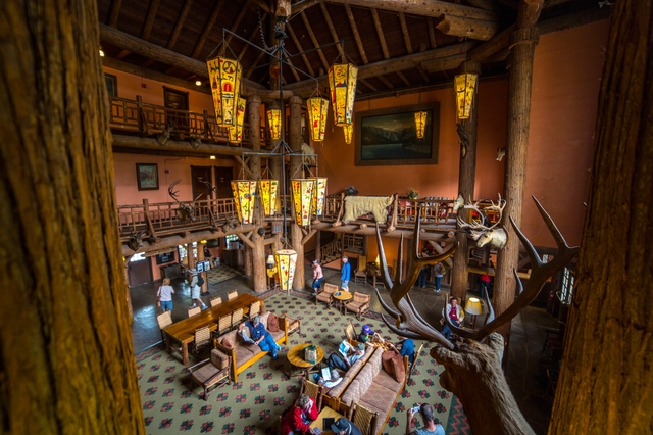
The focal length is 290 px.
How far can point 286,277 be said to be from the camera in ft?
18.0

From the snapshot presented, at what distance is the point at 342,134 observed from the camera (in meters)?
13.4

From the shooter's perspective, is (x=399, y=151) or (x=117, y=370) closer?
(x=117, y=370)

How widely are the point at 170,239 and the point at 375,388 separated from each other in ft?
22.4

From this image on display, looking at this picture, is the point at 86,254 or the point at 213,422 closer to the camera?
the point at 86,254

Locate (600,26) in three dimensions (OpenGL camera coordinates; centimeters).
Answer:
(618, 432, -657)

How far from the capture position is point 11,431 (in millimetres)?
477

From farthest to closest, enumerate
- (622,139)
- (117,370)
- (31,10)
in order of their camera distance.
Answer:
(622,139) > (117,370) > (31,10)

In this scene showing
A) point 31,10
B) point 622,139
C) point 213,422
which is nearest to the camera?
point 31,10

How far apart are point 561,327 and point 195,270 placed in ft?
42.6

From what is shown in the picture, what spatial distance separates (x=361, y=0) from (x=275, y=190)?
185 inches

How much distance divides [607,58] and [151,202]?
13204 millimetres

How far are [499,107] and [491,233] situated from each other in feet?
17.8

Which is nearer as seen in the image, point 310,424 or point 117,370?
point 117,370

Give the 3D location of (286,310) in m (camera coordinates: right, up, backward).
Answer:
(-1.41, -3.27, -10.21)

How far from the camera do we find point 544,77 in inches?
290

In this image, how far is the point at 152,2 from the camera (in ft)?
24.7

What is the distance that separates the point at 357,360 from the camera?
6.30m

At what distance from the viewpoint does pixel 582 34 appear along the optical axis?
6.79 meters

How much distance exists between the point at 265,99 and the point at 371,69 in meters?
3.99

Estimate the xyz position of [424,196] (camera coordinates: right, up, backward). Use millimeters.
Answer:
(3912, 831, -11578)

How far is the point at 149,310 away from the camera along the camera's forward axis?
10227 millimetres

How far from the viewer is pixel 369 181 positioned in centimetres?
1299
